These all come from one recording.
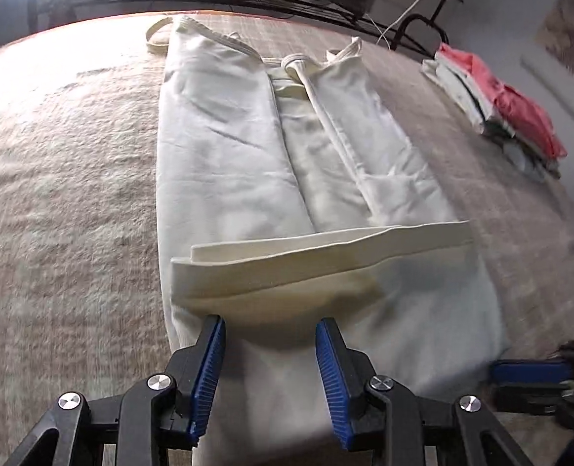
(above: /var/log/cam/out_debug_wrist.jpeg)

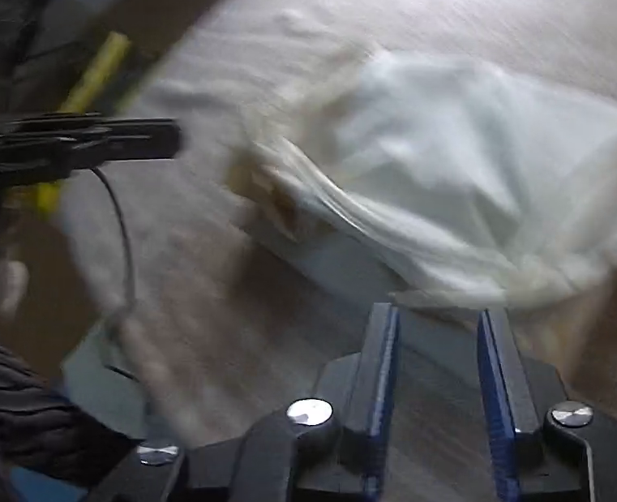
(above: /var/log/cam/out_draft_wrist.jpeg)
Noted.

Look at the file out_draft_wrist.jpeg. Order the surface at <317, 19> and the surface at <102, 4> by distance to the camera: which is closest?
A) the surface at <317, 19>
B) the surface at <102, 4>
A) the surface at <317, 19>
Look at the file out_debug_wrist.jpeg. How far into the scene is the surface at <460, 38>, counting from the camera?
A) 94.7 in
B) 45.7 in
B) 45.7 in
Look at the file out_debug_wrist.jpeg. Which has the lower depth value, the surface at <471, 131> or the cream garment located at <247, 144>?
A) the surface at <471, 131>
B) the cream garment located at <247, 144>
B) the cream garment located at <247, 144>
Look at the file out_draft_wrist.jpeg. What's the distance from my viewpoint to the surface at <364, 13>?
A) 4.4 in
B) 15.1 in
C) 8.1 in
B) 15.1 in
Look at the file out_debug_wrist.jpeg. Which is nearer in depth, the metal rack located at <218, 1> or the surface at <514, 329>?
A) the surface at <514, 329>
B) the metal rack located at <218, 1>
A) the surface at <514, 329>
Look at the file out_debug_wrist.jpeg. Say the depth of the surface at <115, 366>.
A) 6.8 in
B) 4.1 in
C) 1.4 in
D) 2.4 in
B) 4.1 in
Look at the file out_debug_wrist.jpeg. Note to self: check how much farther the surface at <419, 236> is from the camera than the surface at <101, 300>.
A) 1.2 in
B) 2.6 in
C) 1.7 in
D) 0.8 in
C) 1.7 in
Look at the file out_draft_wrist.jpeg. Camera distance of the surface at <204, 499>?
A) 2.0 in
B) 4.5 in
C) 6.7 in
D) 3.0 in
D) 3.0 in
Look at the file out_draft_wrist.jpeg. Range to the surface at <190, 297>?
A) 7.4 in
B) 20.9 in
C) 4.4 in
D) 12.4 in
D) 12.4 in
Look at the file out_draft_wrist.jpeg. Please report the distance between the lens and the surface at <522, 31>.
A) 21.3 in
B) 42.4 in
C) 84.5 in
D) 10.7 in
D) 10.7 in
